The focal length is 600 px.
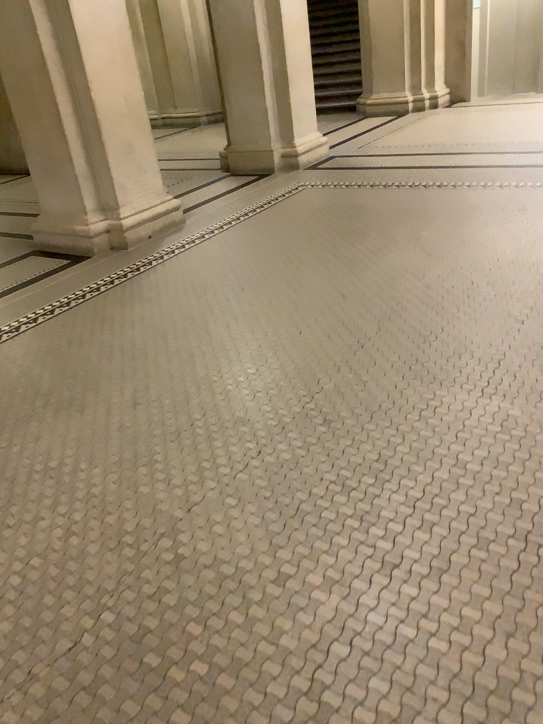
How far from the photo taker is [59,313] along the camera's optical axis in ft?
12.2

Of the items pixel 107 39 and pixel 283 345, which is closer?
pixel 283 345

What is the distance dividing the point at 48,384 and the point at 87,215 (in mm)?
2272

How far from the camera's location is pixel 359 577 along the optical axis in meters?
1.62

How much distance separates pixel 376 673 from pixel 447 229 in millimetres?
3399

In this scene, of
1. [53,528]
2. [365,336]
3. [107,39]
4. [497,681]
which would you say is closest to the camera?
[497,681]

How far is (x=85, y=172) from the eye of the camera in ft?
15.0

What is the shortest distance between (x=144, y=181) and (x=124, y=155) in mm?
291

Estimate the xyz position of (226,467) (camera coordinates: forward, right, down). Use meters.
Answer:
(2.12, -0.16, 0.40)

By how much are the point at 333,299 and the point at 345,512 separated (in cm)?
170

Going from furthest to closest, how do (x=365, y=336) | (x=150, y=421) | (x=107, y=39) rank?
(x=107, y=39)
(x=365, y=336)
(x=150, y=421)

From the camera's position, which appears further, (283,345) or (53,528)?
(283,345)

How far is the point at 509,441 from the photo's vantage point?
203cm

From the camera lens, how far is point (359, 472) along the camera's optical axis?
200 centimetres

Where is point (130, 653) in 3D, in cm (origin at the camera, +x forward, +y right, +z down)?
(150, -35, 75)

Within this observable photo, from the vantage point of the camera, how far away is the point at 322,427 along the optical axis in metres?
2.27

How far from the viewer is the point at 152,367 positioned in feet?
9.46

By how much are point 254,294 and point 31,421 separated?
1503mm

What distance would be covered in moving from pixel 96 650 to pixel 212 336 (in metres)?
1.81

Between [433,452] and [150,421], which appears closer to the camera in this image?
[433,452]

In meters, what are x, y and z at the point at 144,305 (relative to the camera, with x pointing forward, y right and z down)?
(3.64, -0.77, -0.30)

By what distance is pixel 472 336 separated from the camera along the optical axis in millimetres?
2729

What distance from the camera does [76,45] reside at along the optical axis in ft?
13.8
